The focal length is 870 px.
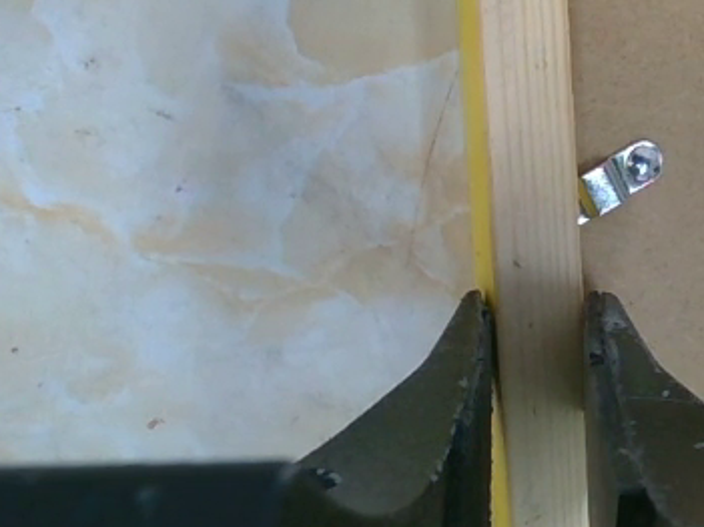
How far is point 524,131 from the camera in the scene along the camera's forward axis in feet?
0.46

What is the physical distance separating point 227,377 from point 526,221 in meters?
0.06

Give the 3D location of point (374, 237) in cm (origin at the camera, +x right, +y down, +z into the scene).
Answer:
(0.4, -0.5, 15.3)

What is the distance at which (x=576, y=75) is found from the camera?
0.15 m

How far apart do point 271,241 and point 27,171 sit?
1.54 inches

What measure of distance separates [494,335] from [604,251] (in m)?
0.03

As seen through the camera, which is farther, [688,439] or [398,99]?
[398,99]

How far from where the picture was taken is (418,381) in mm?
105

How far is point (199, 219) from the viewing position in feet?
0.50

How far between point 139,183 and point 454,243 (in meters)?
0.05

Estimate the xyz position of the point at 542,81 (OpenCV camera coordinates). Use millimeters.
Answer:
(31, -30, 140)

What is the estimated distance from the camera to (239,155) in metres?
0.15

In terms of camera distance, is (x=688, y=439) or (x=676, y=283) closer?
(x=688, y=439)

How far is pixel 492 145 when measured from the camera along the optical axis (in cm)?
14.0

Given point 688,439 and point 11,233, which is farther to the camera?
point 11,233

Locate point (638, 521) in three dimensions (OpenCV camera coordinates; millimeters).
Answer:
(20, 19, 61)

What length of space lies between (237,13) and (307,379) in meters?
0.06

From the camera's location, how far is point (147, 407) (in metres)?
0.16

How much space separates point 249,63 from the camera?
0.487ft

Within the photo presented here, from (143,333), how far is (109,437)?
0.02 m

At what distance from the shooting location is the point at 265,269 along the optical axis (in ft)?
0.51
